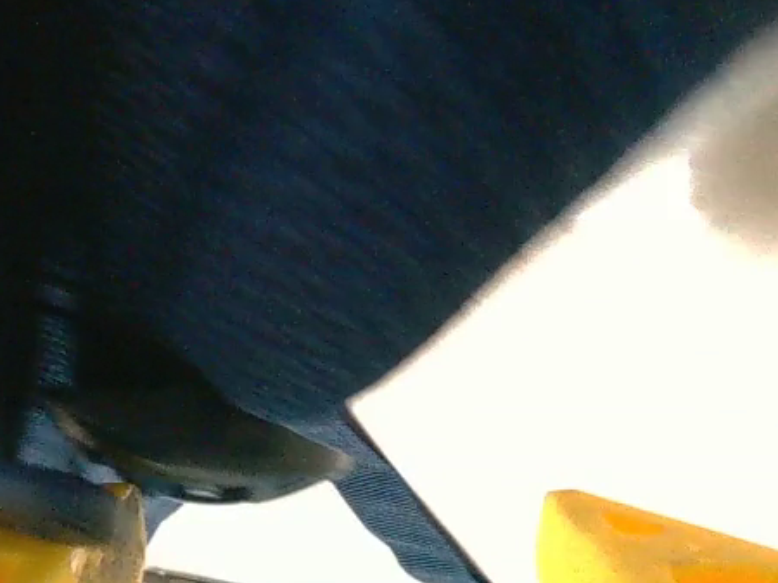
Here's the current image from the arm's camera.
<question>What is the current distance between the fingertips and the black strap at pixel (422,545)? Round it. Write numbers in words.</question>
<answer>Fourteen centimetres</answer>
